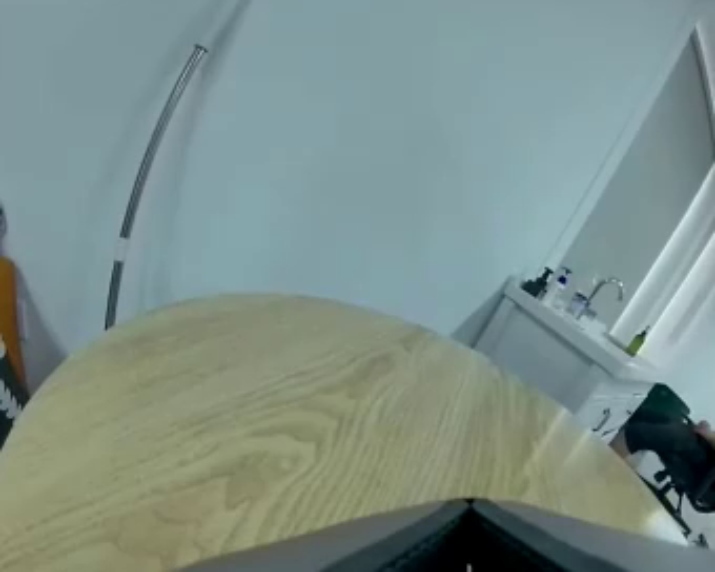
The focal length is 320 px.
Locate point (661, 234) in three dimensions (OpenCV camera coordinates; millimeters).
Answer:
(2041, -484, 1577)

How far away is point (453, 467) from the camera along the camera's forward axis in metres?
0.212

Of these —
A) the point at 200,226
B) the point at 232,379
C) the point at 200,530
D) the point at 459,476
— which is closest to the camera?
the point at 200,530

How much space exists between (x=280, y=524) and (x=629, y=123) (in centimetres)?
148.5

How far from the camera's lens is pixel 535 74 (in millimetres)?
724

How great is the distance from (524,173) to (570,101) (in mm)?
283

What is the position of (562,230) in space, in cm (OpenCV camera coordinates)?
(73.0, -23.8, 101.6)

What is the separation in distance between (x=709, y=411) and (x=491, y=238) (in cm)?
545.4

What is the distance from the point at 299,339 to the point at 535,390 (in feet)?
1.172

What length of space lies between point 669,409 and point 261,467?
2.900 m

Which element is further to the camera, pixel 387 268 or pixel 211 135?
pixel 387 268

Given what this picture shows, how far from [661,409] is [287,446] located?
273.5 centimetres

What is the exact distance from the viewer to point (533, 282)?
988 millimetres

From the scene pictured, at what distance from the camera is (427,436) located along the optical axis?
0.243m

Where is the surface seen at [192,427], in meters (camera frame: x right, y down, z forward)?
(-0.104, 0.079, 0.183)

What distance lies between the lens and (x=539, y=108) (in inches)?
30.46

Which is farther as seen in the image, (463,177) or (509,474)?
(463,177)

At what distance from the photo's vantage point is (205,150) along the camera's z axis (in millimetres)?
622

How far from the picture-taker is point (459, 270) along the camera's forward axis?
94.3 centimetres

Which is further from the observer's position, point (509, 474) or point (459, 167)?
point (459, 167)

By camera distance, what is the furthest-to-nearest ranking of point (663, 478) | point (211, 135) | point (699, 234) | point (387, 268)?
point (699, 234) → point (663, 478) → point (387, 268) → point (211, 135)

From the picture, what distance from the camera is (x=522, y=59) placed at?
0.699m

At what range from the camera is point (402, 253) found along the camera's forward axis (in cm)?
85.9
